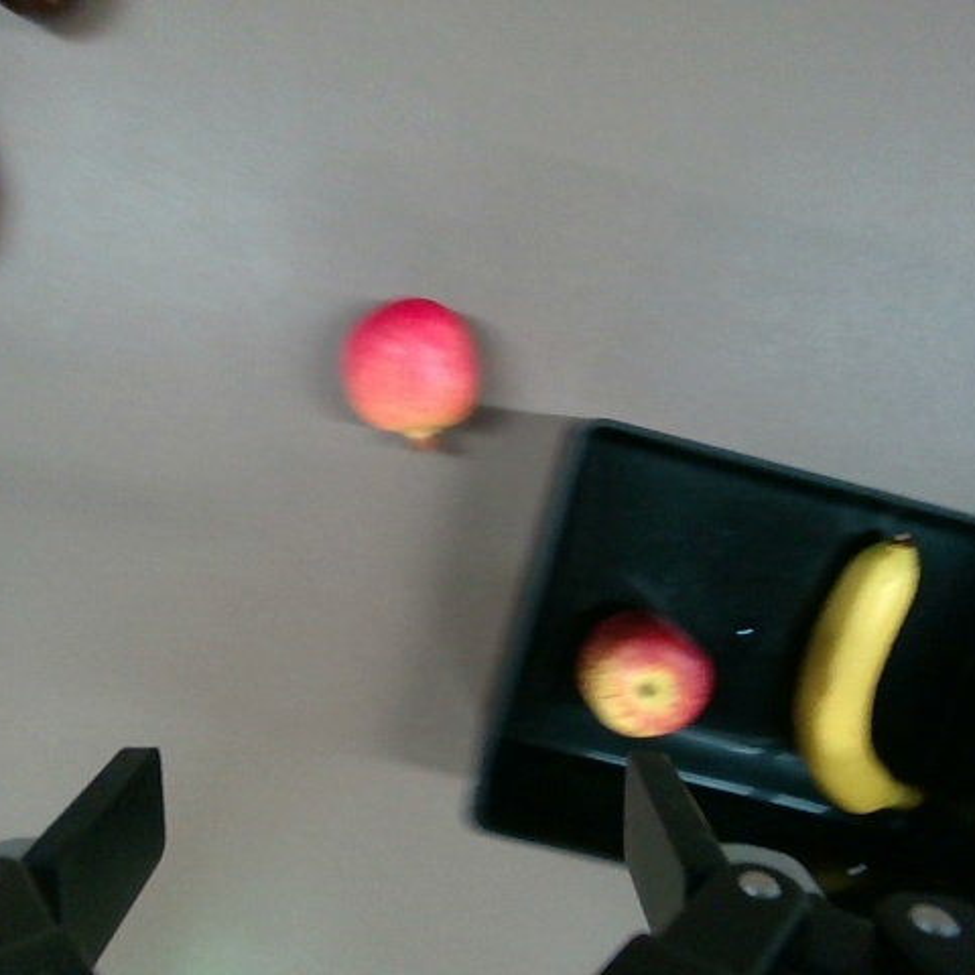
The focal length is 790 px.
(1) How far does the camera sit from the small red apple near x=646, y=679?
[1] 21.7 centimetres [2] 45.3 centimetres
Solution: [2] 45.3 centimetres
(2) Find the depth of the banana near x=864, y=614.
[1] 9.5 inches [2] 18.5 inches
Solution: [2] 18.5 inches
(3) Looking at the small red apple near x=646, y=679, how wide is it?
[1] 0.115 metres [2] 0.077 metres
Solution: [2] 0.077 metres
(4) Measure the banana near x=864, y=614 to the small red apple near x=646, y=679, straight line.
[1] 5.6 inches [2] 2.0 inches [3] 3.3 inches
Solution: [1] 5.6 inches
